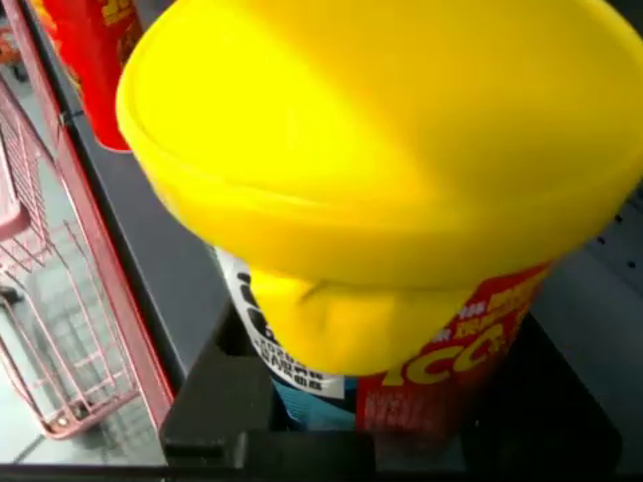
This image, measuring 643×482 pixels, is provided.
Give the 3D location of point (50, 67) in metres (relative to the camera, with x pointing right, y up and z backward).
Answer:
(-0.279, 0.179, -0.463)

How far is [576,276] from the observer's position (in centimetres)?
31.9

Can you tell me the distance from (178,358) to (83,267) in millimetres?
1286

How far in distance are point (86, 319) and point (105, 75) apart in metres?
1.15

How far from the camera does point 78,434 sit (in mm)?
1115

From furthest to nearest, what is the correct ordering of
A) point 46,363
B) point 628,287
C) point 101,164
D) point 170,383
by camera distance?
point 46,363, point 101,164, point 628,287, point 170,383

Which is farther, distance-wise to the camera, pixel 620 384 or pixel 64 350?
pixel 64 350

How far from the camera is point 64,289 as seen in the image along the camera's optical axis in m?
1.36

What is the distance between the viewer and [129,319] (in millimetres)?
289

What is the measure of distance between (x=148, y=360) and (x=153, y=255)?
0.248 ft

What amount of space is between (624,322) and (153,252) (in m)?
0.33

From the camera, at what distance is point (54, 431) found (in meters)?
1.09

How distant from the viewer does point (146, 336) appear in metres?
0.28

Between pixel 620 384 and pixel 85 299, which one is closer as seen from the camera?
pixel 620 384

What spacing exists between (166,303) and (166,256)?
0.04 meters

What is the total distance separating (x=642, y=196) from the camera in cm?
28.7

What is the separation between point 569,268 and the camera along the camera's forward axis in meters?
0.32

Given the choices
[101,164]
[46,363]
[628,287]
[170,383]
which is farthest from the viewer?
[46,363]

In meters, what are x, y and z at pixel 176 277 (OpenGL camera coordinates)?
(-0.097, -0.025, -0.301)

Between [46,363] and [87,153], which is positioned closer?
[87,153]

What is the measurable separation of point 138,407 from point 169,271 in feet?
3.31

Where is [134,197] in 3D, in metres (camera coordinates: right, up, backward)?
(-0.143, 0.033, -0.343)

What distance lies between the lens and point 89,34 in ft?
0.94
